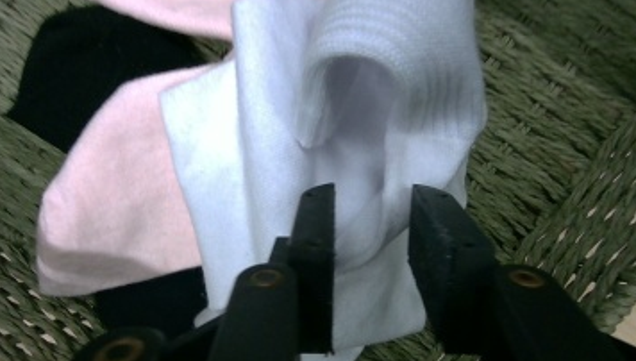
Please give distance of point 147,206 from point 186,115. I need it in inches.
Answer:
It comes to 1.7 inches.
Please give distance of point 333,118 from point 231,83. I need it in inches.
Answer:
It comes to 1.8 inches.
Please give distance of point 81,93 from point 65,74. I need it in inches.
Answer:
It comes to 0.4 inches.
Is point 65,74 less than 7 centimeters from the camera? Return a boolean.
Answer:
False
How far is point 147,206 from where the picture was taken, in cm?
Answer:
Point 147,206 sits about 15.7 centimeters away.
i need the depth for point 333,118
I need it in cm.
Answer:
The depth is 10.6 centimeters.
